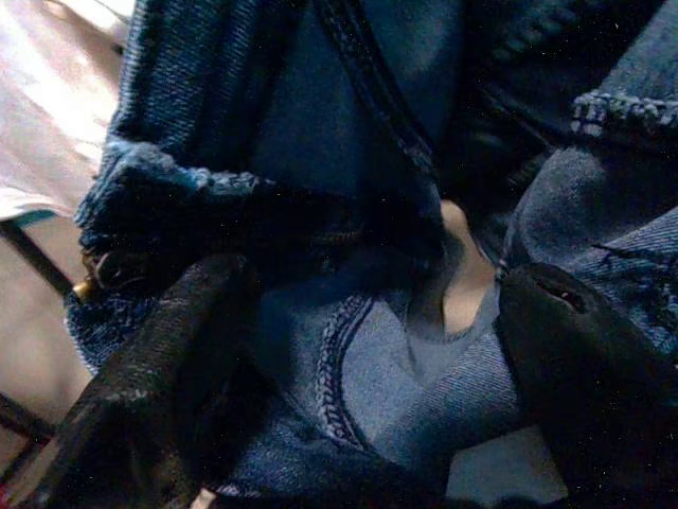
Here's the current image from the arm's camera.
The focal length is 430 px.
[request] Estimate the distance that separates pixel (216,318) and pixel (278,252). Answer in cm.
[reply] 5.6 centimetres
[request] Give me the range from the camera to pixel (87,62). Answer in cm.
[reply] 29.7 centimetres
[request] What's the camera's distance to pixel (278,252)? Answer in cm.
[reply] 12.9 centimetres
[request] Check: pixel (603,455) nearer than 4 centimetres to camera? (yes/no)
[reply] no
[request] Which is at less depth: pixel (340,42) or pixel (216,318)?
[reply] pixel (216,318)
